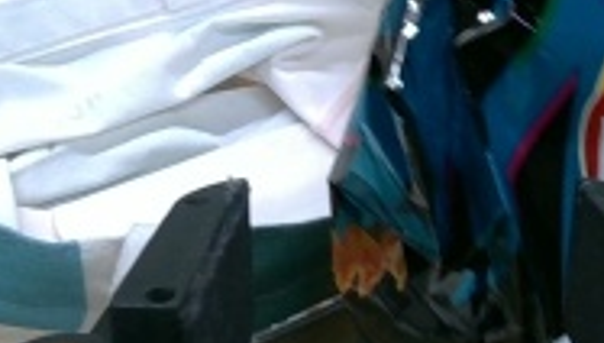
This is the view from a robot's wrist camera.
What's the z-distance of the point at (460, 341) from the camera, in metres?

0.133 metres or so.

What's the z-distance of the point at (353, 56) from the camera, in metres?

0.405 metres or so.

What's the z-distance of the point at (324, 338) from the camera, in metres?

0.301 metres or so.

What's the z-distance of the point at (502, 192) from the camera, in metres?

0.123 metres or so.

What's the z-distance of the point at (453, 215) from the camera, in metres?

0.132 metres or so.

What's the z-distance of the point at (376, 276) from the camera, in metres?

0.153 metres or so.

